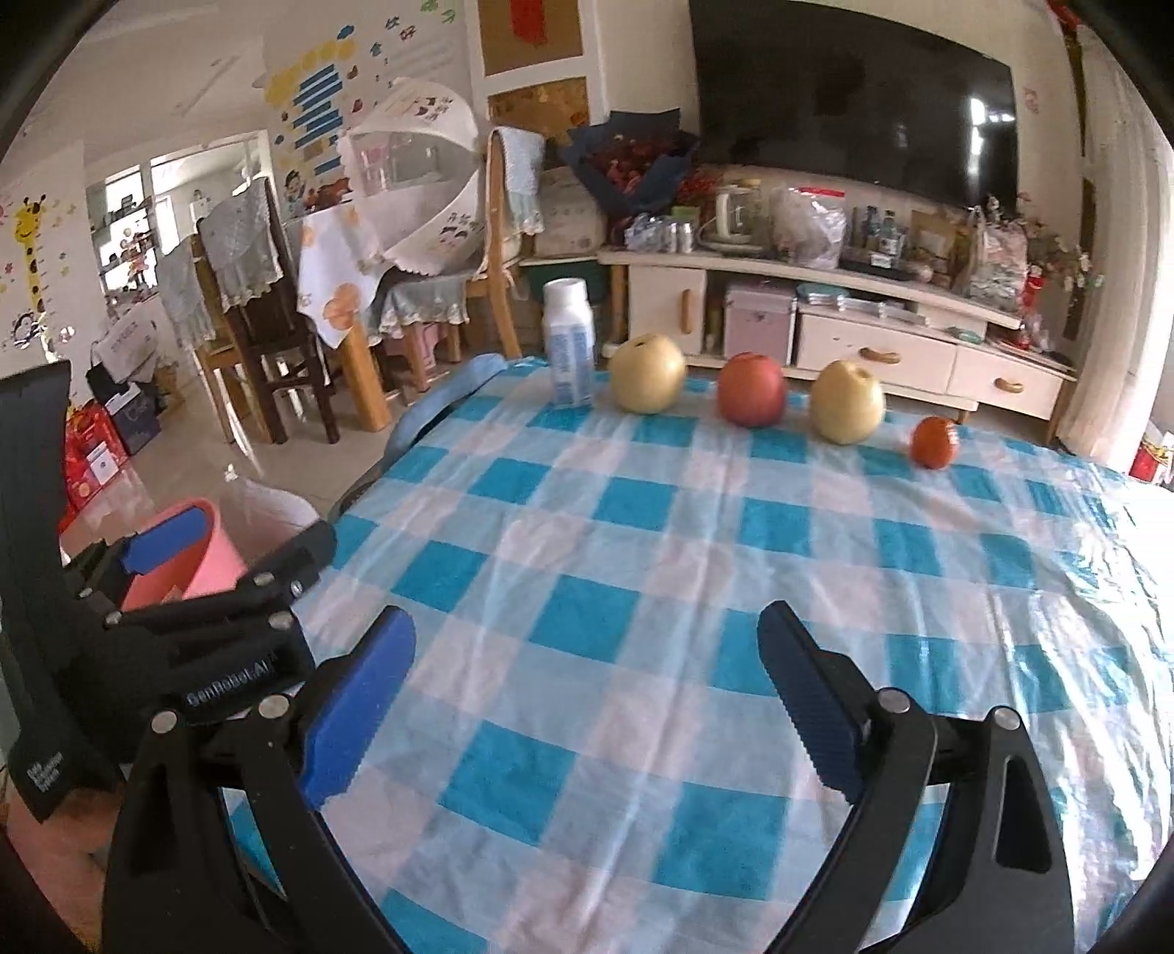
the checked cloth distance to camera: 12 inches
true width of the white bottle: 2 inches
estimated depth of the apple: 16 inches
